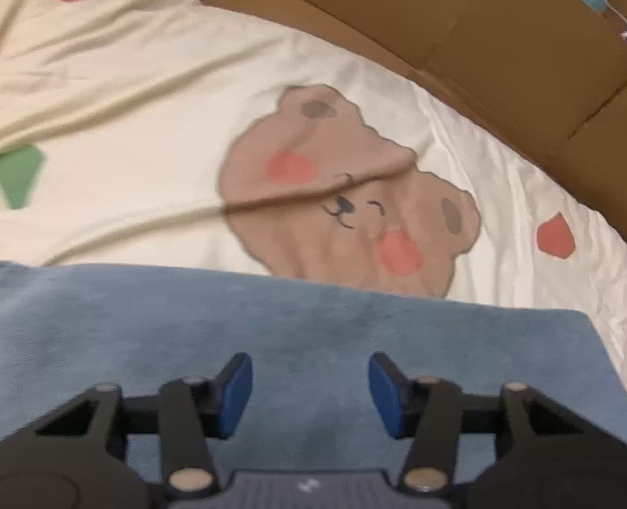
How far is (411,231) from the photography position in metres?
0.306

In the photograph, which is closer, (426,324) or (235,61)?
(426,324)

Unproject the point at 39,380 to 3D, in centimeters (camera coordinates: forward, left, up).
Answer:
(13.1, 11.4, -5.2)

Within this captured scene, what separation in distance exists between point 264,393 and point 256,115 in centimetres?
21.3

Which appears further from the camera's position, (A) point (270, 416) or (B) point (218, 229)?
(B) point (218, 229)

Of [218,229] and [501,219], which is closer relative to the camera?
[218,229]

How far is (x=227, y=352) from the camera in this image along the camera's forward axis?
182 mm

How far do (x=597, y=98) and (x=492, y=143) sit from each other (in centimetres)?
16.1

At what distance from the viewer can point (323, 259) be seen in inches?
10.51

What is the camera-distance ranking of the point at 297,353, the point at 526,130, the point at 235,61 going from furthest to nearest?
1. the point at 526,130
2. the point at 235,61
3. the point at 297,353

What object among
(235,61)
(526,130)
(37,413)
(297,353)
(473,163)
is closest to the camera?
(37,413)

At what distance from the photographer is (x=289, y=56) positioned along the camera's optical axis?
13.60 inches

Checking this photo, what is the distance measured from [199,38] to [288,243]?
0.732 ft

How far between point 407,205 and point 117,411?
10.96 inches

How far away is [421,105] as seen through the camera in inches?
15.52

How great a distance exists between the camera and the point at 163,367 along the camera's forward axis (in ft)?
0.539

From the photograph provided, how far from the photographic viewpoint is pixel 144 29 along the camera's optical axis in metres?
0.303

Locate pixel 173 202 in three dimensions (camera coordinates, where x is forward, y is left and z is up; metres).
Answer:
(0.244, 0.090, 0.034)

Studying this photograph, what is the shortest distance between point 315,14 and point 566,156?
38.6cm

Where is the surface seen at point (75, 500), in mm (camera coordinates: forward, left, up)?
(47, 39, -40)

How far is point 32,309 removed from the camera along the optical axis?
146 mm

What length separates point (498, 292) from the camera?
0.310m

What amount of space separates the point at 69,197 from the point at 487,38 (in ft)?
1.553
